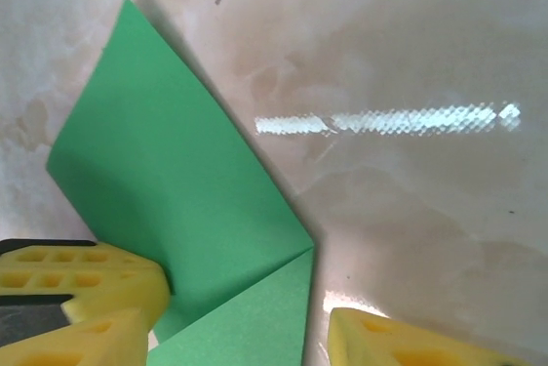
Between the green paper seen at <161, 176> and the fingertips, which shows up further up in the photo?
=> the green paper seen at <161, 176>
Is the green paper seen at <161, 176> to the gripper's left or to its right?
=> left
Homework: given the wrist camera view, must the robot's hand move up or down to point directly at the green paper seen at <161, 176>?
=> up
